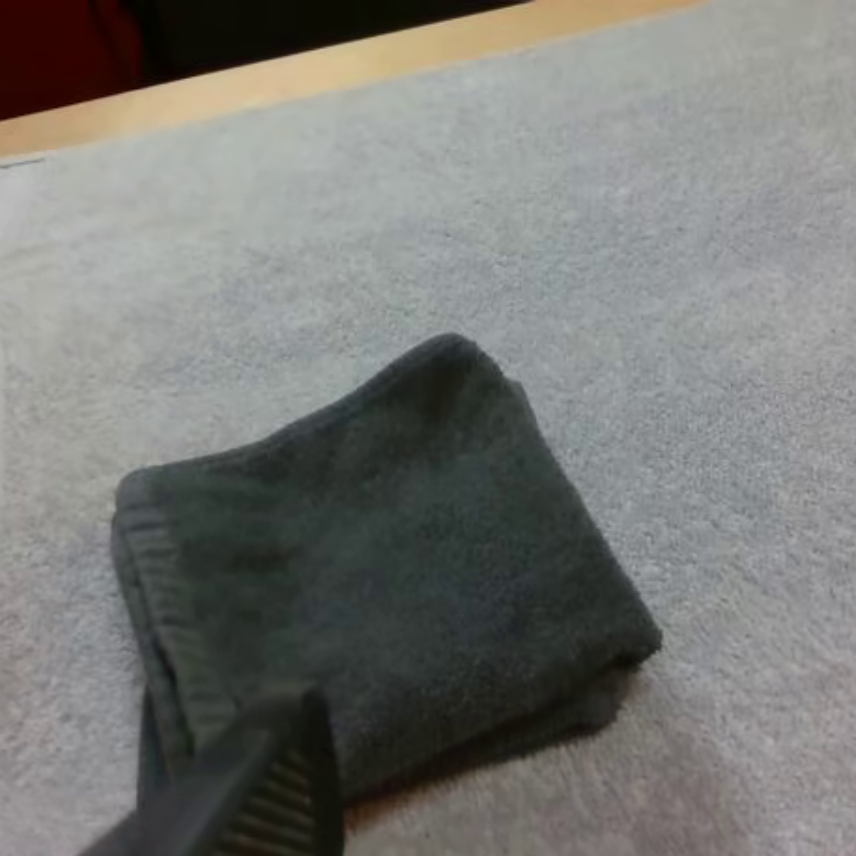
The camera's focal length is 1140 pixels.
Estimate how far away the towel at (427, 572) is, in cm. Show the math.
Physical span ≈ 14.1 cm
Opposite edges: (147, 698), (582, 503)
Span in the image = √((582 − 147)² + (698 − 503)²) = 477 px
Distance = focal length × physical span / span in the image = 1140 × 14.1 / 477 = 33.7 cm
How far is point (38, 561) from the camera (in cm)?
40.2
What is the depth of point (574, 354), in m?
0.45
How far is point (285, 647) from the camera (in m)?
0.34
